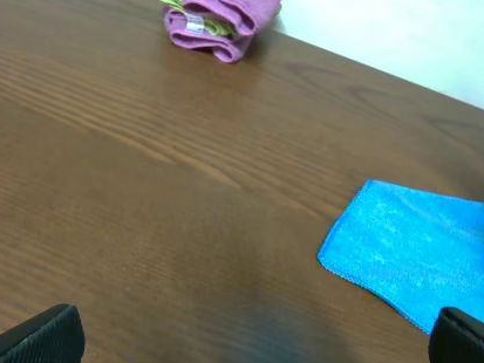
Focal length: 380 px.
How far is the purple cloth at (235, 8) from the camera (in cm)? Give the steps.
True span ≈ 10.8 cm
Edge pixels: (185, 8), (277, 8)
Apparent span = 277 - 185 = 92 px
Depth = focal length × true span / apparent span = 380 × 10.8 / 92 = 44.6 cm
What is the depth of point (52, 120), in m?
0.322
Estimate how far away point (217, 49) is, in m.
0.467
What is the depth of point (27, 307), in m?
0.215
